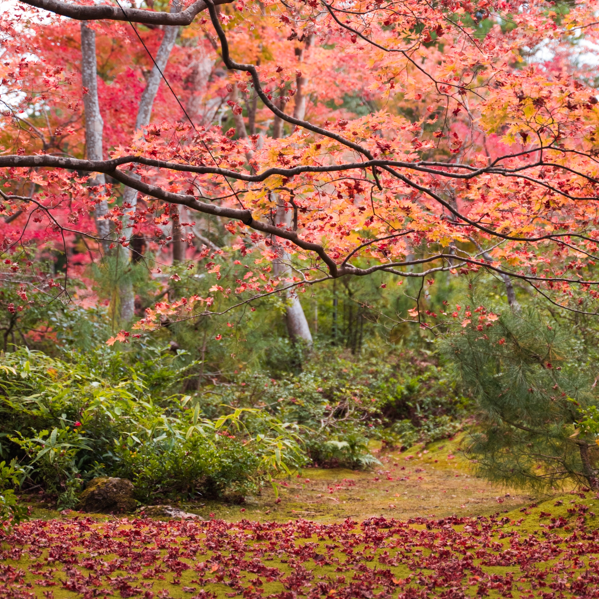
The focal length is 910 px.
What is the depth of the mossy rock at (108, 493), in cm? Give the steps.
Edge pixels: (79, 498), (137, 501)
True size ≈ 38.8 cm
Size in the image = √((137 − 79)² + (501 − 498)²) = 58 px
Distance from the camera = focal length × true size / size in the image = 910 × 38.8 / 58 = 608.8 cm
